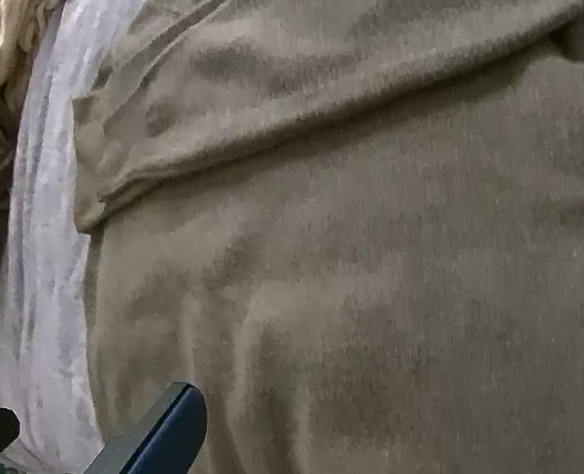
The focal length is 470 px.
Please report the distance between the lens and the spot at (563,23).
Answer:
0.145 meters.
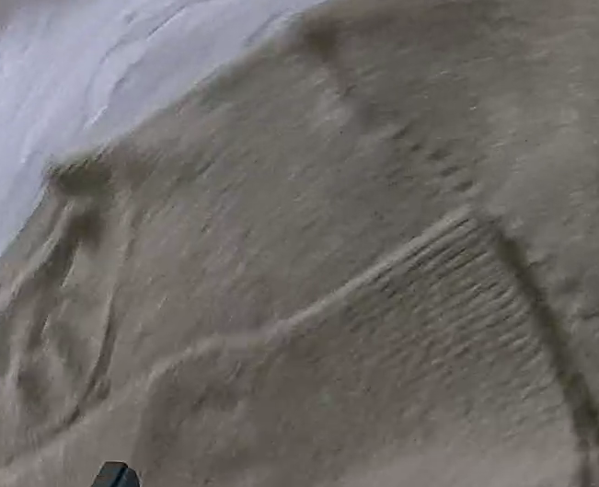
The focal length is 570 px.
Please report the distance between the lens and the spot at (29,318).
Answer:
0.195 meters.
